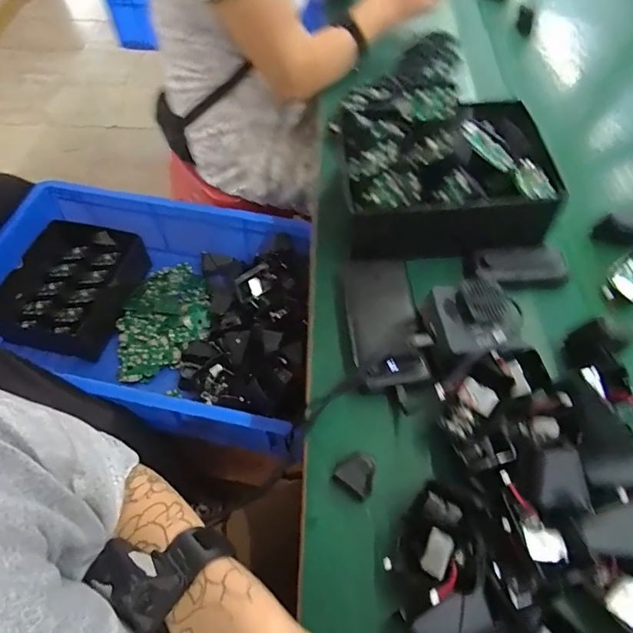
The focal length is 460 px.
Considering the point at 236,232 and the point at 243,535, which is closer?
the point at 243,535

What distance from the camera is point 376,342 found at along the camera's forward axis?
0.44 metres

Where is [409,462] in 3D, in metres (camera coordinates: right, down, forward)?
(0.085, 0.134, 0.421)

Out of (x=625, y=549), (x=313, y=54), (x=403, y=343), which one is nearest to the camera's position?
(x=625, y=549)

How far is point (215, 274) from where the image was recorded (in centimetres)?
92.8

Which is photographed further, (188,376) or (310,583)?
(188,376)

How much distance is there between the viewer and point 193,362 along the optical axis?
0.79 m

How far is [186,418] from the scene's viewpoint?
0.74 metres

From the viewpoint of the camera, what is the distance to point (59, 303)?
0.87 meters

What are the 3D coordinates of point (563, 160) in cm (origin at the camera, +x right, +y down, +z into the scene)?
(59.1, -37.2, 110.0)

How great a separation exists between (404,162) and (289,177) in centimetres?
46.0

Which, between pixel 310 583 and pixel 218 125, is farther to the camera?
pixel 218 125

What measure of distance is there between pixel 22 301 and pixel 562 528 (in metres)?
0.92

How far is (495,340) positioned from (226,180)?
685mm

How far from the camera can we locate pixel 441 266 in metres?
0.55

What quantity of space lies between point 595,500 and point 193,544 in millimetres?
303

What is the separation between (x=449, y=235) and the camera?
21.22 inches

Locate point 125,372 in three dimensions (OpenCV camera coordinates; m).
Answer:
(-0.334, 0.097, 0.804)

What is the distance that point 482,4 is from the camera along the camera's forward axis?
1.02 metres

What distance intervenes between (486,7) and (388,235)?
0.82 meters

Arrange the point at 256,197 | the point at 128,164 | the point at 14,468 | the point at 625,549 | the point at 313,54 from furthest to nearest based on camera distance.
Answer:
1. the point at 128,164
2. the point at 256,197
3. the point at 313,54
4. the point at 625,549
5. the point at 14,468

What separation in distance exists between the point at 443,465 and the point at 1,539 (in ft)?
1.10

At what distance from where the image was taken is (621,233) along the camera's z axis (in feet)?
1.78
